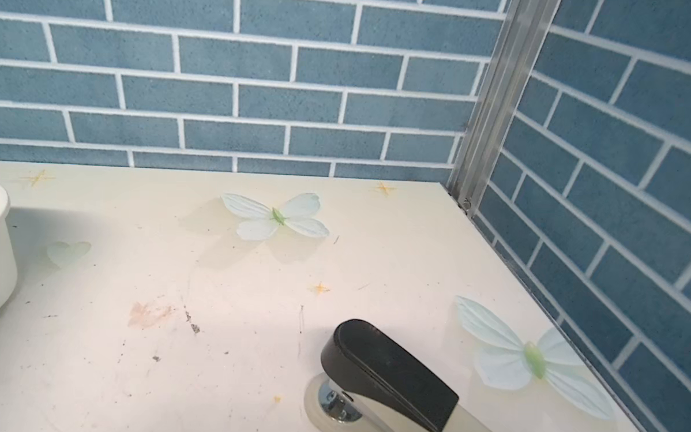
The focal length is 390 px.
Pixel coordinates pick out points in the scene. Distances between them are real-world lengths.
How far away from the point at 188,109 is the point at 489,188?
0.372 metres

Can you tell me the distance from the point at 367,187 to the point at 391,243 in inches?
4.23

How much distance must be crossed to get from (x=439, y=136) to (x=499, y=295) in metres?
0.218

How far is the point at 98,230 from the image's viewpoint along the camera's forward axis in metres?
0.317

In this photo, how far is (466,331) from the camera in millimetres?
313

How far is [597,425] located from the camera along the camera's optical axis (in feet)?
0.876

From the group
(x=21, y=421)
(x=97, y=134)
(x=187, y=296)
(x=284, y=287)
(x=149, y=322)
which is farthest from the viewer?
(x=97, y=134)

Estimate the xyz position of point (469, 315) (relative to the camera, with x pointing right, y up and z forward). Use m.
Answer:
(0.095, -0.076, 0.328)

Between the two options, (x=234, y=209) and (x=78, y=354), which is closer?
(x=78, y=354)

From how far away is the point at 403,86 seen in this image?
469 mm

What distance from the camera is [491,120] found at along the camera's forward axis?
49.3 centimetres

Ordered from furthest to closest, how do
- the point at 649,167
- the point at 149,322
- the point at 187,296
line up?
the point at 649,167
the point at 187,296
the point at 149,322

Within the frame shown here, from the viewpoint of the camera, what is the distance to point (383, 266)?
1.180 feet

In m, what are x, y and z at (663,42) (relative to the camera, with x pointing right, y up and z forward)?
(0.228, 0.118, 0.338)

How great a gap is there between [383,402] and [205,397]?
108 mm

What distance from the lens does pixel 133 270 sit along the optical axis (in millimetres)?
287

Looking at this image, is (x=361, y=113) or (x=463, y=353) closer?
(x=463, y=353)

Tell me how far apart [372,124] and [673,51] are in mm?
253

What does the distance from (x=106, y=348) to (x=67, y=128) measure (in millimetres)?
292

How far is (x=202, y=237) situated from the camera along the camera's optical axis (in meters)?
0.341

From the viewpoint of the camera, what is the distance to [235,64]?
0.412 meters

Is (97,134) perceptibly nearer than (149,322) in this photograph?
No

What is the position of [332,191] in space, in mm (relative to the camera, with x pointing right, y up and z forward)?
(-19, 26, 461)
